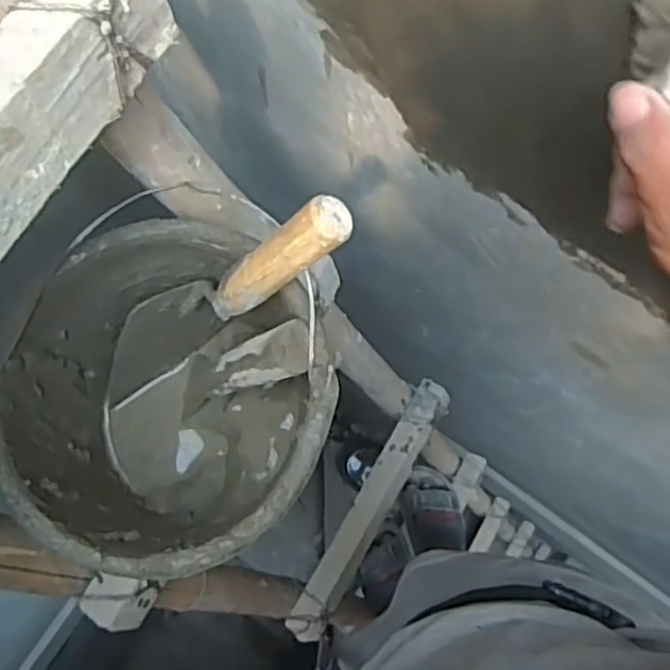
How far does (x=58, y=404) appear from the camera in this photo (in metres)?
0.526

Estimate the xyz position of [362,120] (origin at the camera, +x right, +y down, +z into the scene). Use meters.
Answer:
(0.022, -0.183, 0.598)

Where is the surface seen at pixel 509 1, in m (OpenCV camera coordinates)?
(0.089, -0.171, 0.361)

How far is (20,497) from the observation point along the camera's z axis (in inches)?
17.48

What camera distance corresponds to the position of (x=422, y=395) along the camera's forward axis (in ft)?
3.512

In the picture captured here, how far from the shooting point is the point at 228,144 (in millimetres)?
905

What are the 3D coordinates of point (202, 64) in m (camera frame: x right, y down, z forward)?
(-0.139, -0.280, 0.724)

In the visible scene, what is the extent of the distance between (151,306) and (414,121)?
24.8cm

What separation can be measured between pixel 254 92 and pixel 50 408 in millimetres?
375

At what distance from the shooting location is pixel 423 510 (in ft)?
4.467

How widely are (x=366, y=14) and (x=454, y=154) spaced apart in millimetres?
137

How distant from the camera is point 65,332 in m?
0.519

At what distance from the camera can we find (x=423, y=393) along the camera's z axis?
1.070 metres

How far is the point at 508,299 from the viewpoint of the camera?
75.4cm

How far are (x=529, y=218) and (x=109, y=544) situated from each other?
39.4 cm

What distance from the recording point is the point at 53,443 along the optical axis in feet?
1.666
